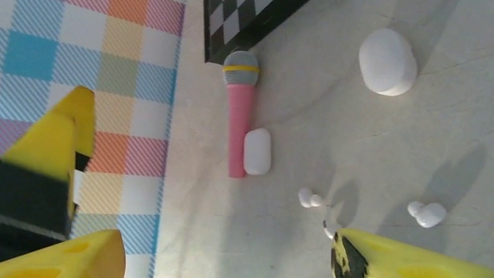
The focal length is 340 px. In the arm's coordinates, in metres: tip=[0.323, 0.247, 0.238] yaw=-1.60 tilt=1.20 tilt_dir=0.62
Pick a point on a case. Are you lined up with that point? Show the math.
Case: at (387, 62)
Going straight down, the gripper lands: right of the image
Offset right in the image ≈ -0.051 m
Offset up in the image ≈ 0.147 m
Image right, in the arm's axes = (cos(yaw), sin(yaw)) = (cos(-1.60), sin(-1.60)) = (-0.029, -1.000)
Image up, in the arm's axes = (-sin(yaw), cos(yaw)) = (1.000, -0.029)
Move = offset right · image right + offset up · image up = -0.051 · (-0.029, -1.000) + 0.147 · (1.000, -0.029) = (0.148, 0.047) m
Target = tip + move = (0.323, 0.247) + (0.148, 0.047) = (0.471, 0.294) m
Length of the move = √(0.148² + 0.047²) = 0.155 m
Lined up (within 0.02 m)? 0.155 ≥ 0.02, so no
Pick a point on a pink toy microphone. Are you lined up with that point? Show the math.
Pink toy microphone: at (240, 114)
Going straight down, the gripper lands: right of the image
Offset right in the image ≈ -0.269 m
Offset up in the image ≈ 0.177 m
Image right, in the arm's axes = (cos(yaw), sin(yaw)) = (cos(-1.60), sin(-1.60)) = (-0.029, -1.000)
Image up, in the arm's axes = (-sin(yaw), cos(yaw)) = (1.000, -0.029)
Move = offset right · image right + offset up · image up = -0.269 · (-0.029, -1.000) + 0.177 · (1.000, -0.029) = (0.185, 0.264) m
Target = tip + move = (0.323, 0.247) + (0.185, 0.264) = (0.508, 0.511) m
Length of the move = √(0.185² + 0.264²) = 0.322 m
Lined up (within 0.02 m)? 0.322 ≥ 0.02, so no
